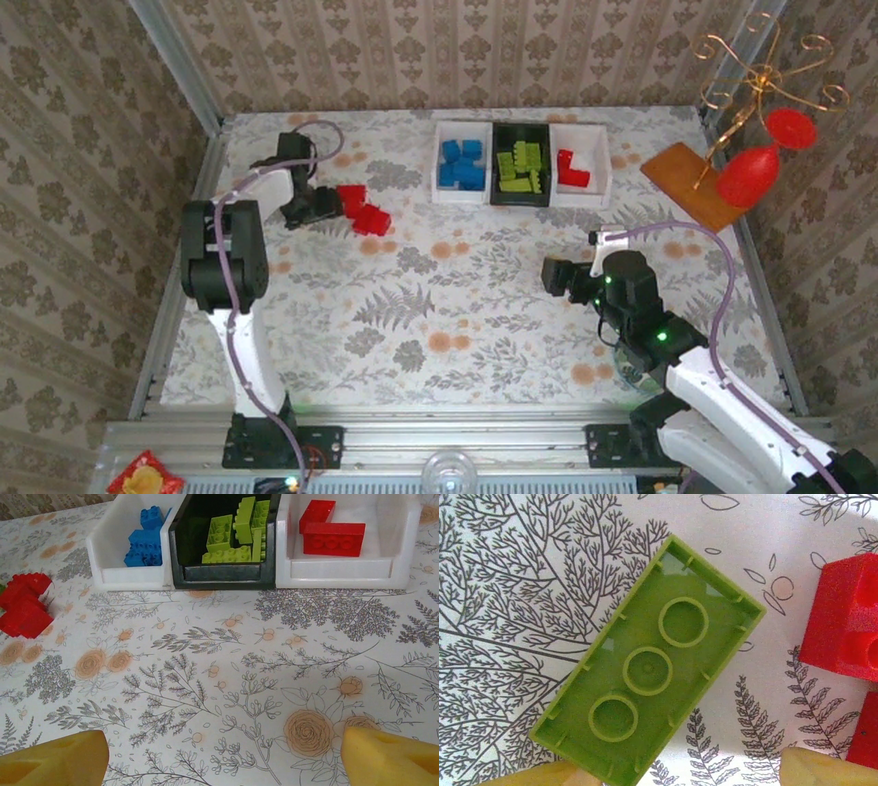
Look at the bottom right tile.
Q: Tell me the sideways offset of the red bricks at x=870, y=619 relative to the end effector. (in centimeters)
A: right: 4.6 cm
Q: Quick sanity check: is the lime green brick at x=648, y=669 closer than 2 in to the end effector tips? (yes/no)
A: yes
